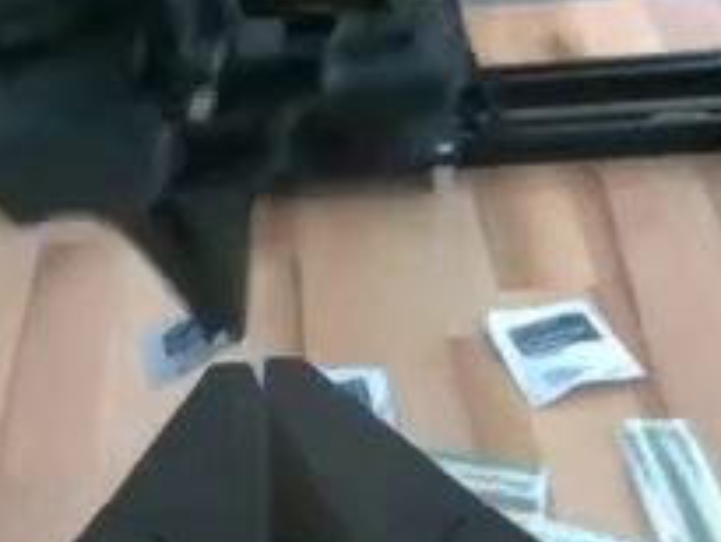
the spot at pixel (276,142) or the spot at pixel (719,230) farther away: the spot at pixel (719,230)
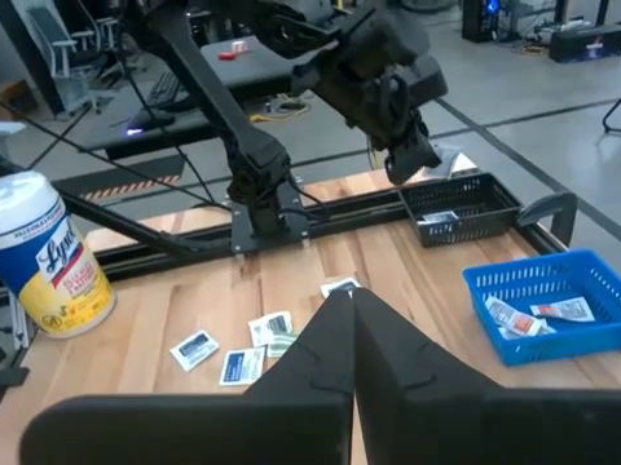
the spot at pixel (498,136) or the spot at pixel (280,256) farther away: the spot at pixel (498,136)
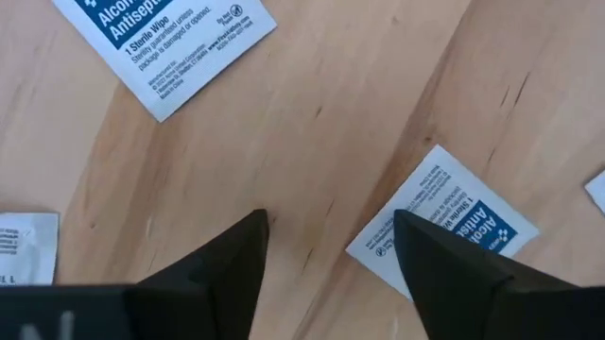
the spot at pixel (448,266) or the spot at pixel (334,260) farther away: the spot at pixel (334,260)
